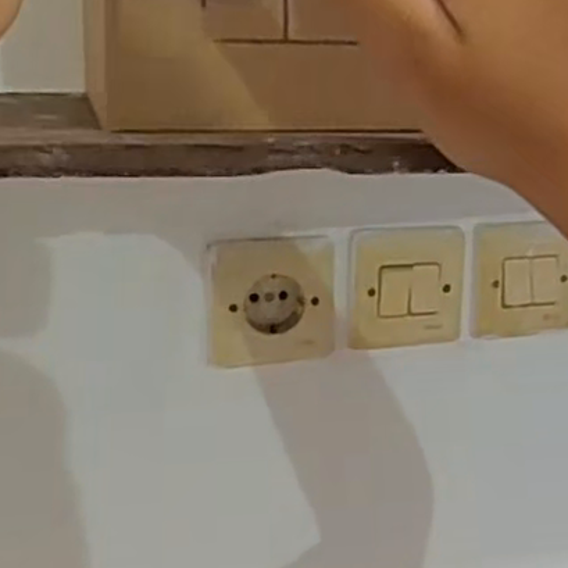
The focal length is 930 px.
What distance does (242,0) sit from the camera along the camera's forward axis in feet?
0.93

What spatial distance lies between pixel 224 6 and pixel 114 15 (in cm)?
3.3

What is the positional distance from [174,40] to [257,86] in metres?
0.03

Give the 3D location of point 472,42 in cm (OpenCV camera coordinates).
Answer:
(4.4, -5.6, 20.9)

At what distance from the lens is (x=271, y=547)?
668mm

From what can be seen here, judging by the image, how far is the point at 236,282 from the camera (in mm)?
592

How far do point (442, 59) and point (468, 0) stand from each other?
1.5 cm

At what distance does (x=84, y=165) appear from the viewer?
0.23 metres

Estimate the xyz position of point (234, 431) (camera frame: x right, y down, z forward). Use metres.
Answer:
(-0.031, 0.095, 0.642)

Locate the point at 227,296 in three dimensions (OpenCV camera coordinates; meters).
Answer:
(-0.034, 0.006, 0.592)

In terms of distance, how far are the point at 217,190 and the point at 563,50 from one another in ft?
1.32

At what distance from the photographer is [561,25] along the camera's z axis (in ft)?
0.69

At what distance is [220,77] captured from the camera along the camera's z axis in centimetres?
28.6

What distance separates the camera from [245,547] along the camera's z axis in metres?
0.67

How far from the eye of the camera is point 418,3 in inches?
8.13

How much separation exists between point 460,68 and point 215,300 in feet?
1.29

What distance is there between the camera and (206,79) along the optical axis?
0.935ft
